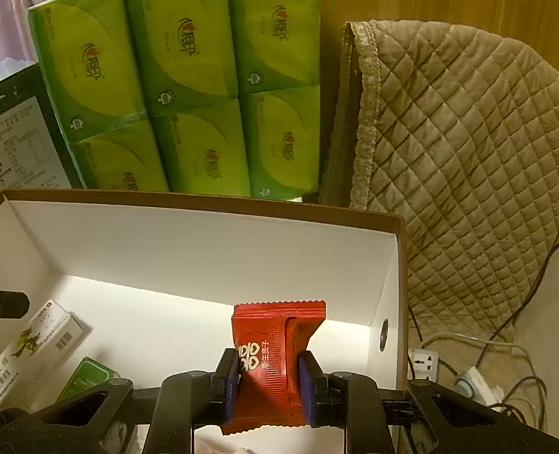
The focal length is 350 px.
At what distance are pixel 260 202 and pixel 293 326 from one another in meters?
0.097

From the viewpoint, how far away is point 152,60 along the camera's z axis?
0.864 feet

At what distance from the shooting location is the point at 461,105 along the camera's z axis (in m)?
0.382

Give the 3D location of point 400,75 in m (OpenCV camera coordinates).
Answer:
(0.134, -0.173, 0.362)

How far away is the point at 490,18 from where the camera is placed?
1.150 feet

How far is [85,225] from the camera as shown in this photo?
0.870 feet

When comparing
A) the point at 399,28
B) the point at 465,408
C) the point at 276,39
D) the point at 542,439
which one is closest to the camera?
the point at 542,439

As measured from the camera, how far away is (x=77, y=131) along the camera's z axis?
10.81 inches

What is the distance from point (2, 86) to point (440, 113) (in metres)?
0.498

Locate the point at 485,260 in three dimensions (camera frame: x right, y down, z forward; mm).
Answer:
(345, 46, 527)

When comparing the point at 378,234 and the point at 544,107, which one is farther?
the point at 544,107

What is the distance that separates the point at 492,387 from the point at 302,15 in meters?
0.658

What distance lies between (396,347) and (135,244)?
20.8cm

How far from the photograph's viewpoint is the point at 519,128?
0.401 meters

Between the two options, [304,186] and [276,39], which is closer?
[276,39]

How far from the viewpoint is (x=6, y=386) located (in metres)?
0.209

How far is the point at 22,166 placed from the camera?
33.5 centimetres

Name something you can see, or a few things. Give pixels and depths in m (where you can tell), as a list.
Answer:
- red snack packet [276,363]: 0.128 m
- quilted beige cover [474,147]: 0.412 m
- green tissue multipack [178,81]: 0.283 m
- power strip [423,363]: 0.547 m
- small green box [90,378]
- open white box [192,248]: 0.256 m
